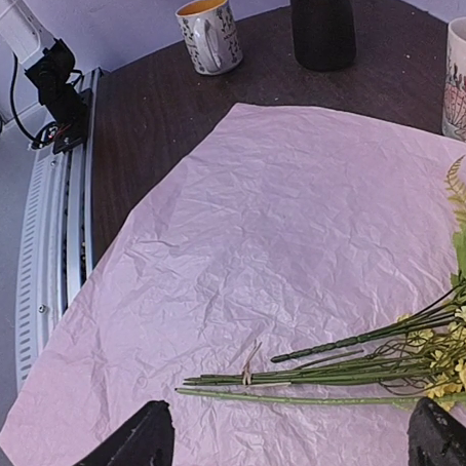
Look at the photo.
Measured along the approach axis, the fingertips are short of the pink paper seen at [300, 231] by two hundred forty-three millimetres.
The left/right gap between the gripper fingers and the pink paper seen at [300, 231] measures fourteen millimetres right.
